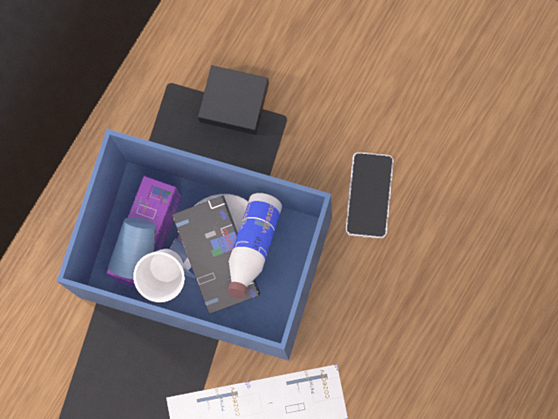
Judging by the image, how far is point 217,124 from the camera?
2756mm

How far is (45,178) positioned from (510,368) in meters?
1.322

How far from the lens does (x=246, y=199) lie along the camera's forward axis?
2.745 meters

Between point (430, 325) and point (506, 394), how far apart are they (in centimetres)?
17.3

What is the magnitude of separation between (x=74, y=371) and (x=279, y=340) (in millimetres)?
356

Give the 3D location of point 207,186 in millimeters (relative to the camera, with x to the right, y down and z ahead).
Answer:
(-124, -40, 2752)

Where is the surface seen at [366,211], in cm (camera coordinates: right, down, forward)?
(15.2, 0.4, 272.8)

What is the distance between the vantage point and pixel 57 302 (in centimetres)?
273.0

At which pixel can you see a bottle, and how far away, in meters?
(253,242), 2.514 meters

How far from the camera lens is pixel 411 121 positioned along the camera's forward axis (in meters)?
2.761

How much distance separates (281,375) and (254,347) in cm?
8.8

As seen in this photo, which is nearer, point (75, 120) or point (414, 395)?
point (414, 395)

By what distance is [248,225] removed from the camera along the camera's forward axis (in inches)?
99.70

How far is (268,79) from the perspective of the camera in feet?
9.024

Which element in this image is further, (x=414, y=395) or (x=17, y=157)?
(x=17, y=157)

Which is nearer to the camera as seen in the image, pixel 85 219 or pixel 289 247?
pixel 85 219

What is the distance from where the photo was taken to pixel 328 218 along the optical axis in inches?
103.71

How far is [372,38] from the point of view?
279.0 cm
